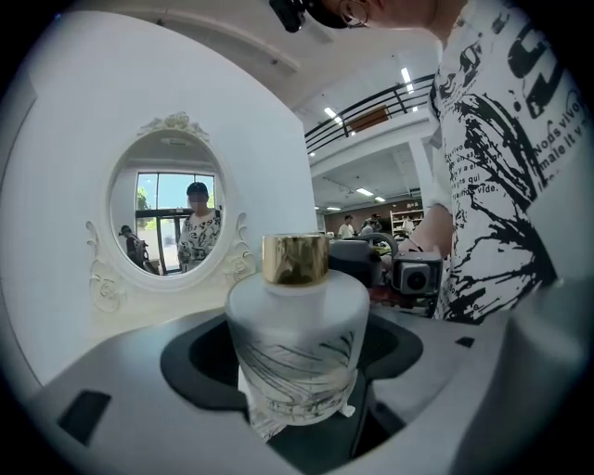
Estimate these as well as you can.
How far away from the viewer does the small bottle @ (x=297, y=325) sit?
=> 0.07 m
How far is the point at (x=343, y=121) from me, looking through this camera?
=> 2.56 m
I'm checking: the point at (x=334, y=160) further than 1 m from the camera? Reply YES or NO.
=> YES
